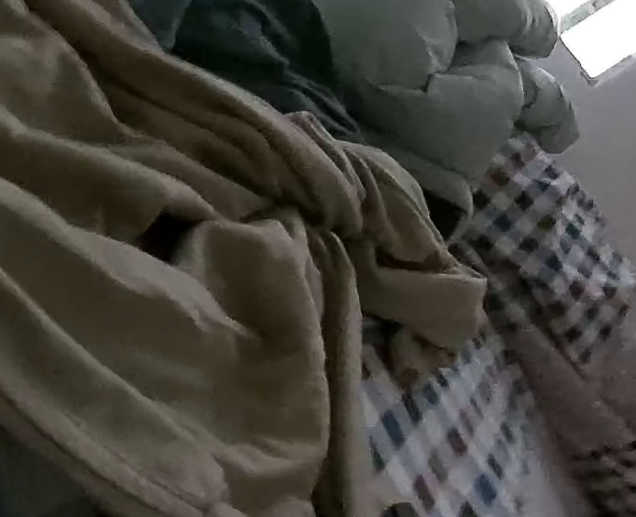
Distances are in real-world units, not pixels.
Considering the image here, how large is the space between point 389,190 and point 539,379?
0.562 m

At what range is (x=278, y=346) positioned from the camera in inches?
7.88

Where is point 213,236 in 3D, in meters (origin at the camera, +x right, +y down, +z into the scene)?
(-0.041, -0.009, 0.220)

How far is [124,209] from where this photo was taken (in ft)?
0.638

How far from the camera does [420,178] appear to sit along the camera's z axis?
61.9 cm

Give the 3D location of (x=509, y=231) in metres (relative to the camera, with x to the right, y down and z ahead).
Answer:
(0.282, -0.047, 0.801)

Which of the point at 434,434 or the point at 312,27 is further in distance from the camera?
the point at 312,27

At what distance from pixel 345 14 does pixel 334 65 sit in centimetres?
8.2

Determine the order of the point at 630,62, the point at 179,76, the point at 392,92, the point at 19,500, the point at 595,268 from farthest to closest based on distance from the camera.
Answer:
the point at 630,62 > the point at 595,268 > the point at 392,92 > the point at 179,76 > the point at 19,500

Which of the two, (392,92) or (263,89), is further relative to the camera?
(392,92)

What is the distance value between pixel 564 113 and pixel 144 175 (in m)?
0.909

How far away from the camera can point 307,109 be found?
41.1 cm

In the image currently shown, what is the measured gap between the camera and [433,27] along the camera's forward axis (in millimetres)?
553

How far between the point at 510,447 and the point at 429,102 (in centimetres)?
36.2

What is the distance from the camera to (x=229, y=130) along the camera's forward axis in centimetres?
26.4

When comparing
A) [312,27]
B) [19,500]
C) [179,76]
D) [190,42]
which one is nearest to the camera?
[19,500]

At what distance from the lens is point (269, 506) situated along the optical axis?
0.171m

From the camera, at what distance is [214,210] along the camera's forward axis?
9.28 inches

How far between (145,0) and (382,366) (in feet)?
0.990

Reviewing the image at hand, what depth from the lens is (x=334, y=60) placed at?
20.73 inches

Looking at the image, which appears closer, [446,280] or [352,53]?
[446,280]

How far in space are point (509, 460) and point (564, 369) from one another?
1.028 feet

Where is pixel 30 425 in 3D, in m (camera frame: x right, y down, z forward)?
(-0.058, 0.032, 0.099)
